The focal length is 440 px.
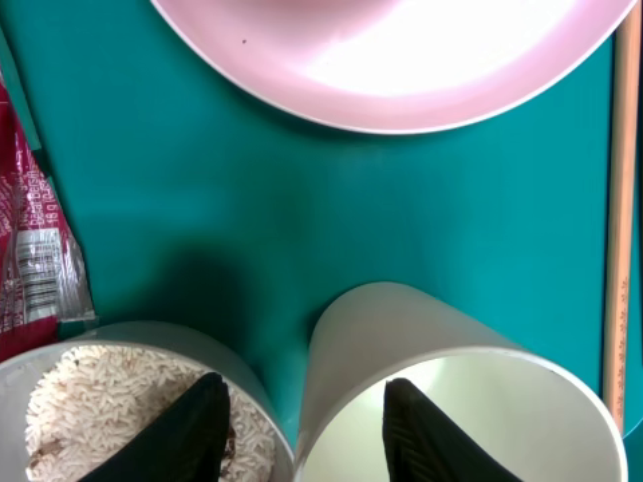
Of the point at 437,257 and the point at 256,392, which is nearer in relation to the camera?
the point at 256,392

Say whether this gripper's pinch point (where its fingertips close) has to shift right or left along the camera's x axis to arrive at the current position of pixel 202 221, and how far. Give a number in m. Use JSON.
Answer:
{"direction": "left", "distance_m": 0.042}

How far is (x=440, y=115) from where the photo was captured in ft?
0.508

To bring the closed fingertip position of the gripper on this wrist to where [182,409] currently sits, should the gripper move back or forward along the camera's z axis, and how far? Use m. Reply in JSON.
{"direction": "back", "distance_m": 0.021}

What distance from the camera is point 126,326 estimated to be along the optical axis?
0.522ft

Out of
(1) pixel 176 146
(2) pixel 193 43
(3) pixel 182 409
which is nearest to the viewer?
(3) pixel 182 409

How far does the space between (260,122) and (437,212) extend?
0.077 metres

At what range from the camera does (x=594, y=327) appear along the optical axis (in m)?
0.187

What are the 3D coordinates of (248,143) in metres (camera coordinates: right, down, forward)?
(-0.028, -0.037, 0.163)

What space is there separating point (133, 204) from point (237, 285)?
0.051 m

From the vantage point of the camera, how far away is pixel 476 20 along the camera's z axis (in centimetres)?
15.7

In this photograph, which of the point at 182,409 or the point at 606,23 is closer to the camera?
the point at 182,409

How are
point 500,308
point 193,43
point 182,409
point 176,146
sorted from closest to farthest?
point 182,409 < point 193,43 < point 176,146 < point 500,308

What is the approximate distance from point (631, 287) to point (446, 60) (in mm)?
123

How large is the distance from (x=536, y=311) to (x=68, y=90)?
0.202 meters

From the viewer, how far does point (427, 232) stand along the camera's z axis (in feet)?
0.574

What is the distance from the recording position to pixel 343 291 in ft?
0.578

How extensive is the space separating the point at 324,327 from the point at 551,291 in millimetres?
98

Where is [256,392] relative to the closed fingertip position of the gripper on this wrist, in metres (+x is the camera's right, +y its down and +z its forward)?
(-0.018, 0.016, 0.048)

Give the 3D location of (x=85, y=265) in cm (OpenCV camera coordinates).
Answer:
(-9.1, 1.0, 16.4)

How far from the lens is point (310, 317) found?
0.177m

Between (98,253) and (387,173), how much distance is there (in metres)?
0.116

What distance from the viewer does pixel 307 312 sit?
0.176 metres

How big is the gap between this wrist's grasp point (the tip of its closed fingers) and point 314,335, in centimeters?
7.7

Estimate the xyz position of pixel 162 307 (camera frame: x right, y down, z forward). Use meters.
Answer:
(-0.063, 0.026, 0.171)

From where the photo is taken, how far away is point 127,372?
0.157m

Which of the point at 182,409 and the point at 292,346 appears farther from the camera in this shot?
the point at 292,346
